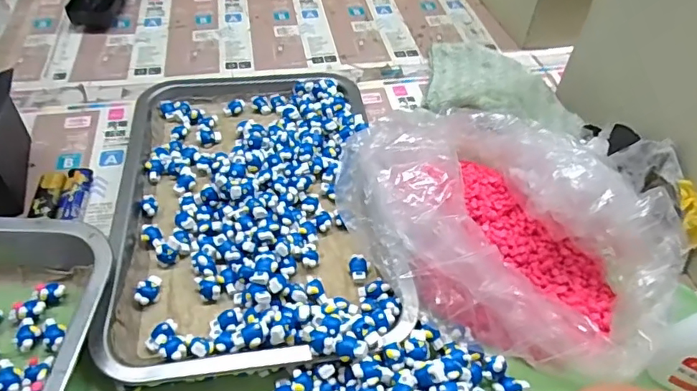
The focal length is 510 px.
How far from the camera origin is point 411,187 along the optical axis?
12.84 inches

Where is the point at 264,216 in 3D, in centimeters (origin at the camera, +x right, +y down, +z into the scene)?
(-6.3, 1.6, 38.3)

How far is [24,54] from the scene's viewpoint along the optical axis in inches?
22.26

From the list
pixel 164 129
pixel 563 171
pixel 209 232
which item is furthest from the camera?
pixel 164 129

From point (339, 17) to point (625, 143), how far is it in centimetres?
37.7

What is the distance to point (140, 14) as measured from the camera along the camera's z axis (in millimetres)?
631

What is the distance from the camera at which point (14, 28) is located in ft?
1.964

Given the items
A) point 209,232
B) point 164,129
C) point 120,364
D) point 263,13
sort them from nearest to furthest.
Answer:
point 120,364 → point 209,232 → point 164,129 → point 263,13

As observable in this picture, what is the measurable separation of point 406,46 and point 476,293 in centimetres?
37.5

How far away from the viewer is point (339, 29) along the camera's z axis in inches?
24.88

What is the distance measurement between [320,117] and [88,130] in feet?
0.720

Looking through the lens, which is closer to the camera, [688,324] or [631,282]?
[688,324]

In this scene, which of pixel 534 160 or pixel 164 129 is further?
pixel 164 129

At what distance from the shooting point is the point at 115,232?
1.227 feet

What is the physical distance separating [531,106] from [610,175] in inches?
7.02

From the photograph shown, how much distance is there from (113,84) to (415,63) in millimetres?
325

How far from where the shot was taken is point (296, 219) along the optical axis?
0.401 meters

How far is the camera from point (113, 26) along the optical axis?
60.6 cm

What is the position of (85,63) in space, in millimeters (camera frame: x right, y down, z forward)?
(-284, -143, 555)

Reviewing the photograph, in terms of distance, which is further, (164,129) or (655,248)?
(164,129)

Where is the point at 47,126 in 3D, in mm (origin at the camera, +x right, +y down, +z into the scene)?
(-284, -65, 483)

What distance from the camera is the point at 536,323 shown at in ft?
1.036

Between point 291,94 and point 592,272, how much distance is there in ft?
1.036
